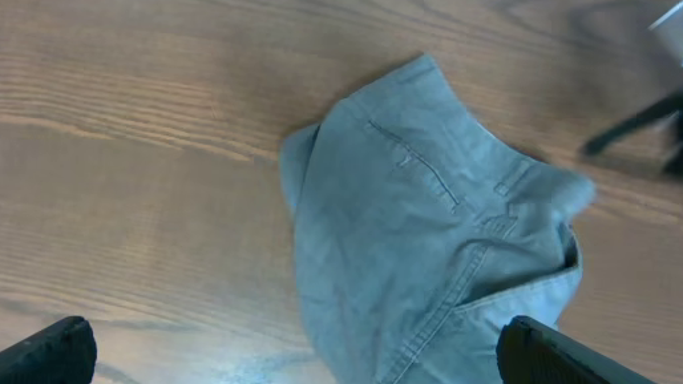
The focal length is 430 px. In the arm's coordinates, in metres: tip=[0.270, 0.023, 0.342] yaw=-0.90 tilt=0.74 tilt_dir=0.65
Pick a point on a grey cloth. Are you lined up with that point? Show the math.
Grey cloth: pixel (436, 253)
Spot straight below the gripper: (289, 319)
Offset right in the picture ≈ 0.140 m
Offset up in the picture ≈ 0.064 m
Picture right, in the arm's axes = (cos(yaw), sin(yaw)) = (cos(-0.90), sin(-0.90)) = (0.622, -0.783)
Picture up, in the arm's axes = (-sin(yaw), cos(yaw)) = (0.783, 0.622)
Move = offset right × picture right + offset up × picture up = 0.140 × (0.622, -0.783) + 0.064 × (0.783, 0.622) = (0.137, -0.070) m
Goal = tip + move = (0.270, 0.023) + (0.137, -0.070) = (0.407, -0.047) m
Distance to move = √(0.137² + (-0.070)²) = 0.154 m
Lined up (within 0.02 m)? 0.154 ≥ 0.02, so no
